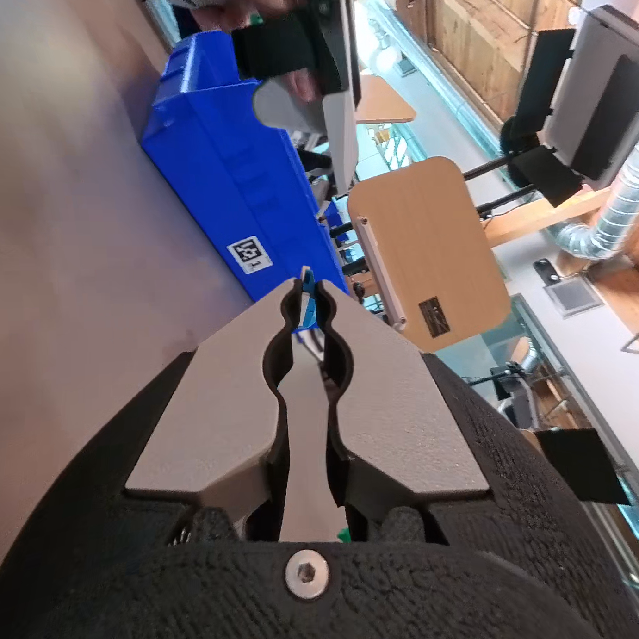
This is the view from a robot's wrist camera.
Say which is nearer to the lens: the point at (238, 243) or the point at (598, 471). Between the point at (238, 243) and the point at (598, 471), the one more in the foreground is the point at (238, 243).
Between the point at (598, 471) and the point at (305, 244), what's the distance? A string stretched from the point at (598, 471) to the point at (305, 244) would measure 160.8 centimeters.
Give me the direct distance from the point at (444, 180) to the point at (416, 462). The segment joining the point at (444, 180) and the point at (416, 462) has a length of 73.5 centimeters.
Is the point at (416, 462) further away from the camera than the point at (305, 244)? No
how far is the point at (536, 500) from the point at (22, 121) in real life The vector from the point at (22, 121) to the point at (536, 500) has a length of 23.8 centimeters.
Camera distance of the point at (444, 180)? Relative to the camera, the point at (444, 180) sits at a depth of 70.9 centimeters.
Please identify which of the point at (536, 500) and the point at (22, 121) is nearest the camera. Of the point at (536, 500) and the point at (22, 121), the lower depth value goes to the point at (536, 500).
